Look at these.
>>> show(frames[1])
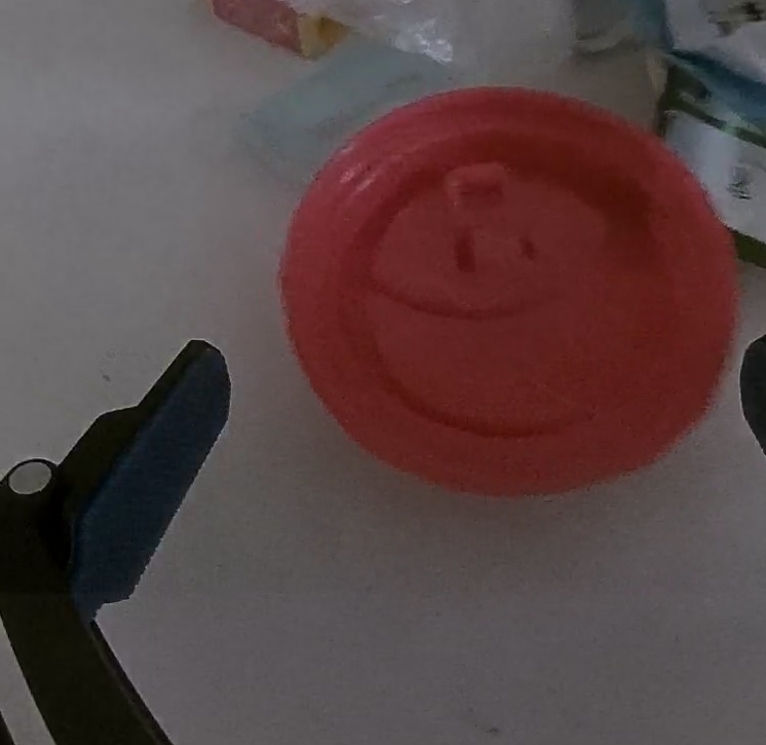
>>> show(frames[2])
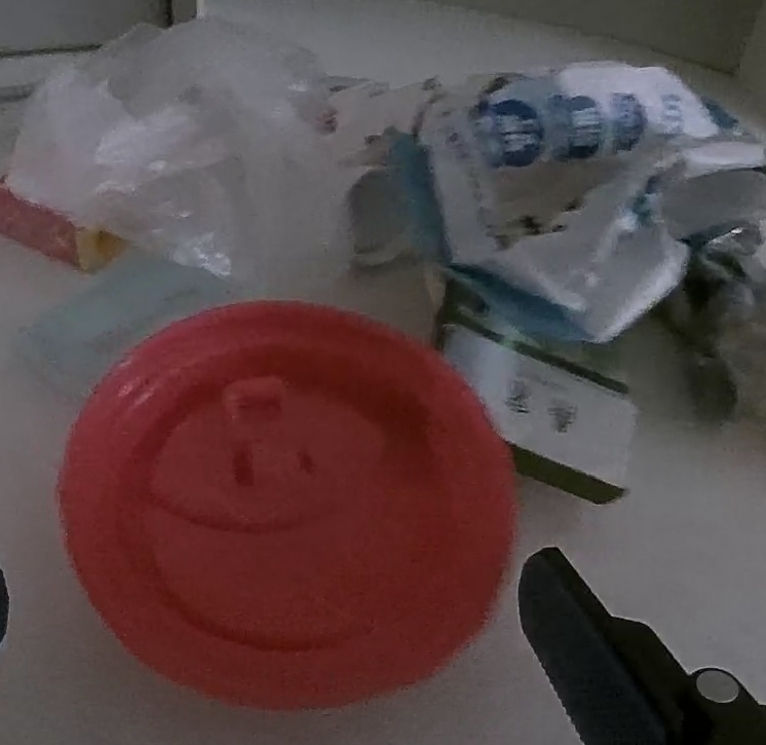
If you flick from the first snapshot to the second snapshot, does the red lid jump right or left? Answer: left
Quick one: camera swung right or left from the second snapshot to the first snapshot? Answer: left
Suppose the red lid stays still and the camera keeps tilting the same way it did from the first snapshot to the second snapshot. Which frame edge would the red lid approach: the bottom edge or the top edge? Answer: the bottom edge
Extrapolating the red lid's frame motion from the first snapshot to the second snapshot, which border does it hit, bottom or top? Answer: bottom
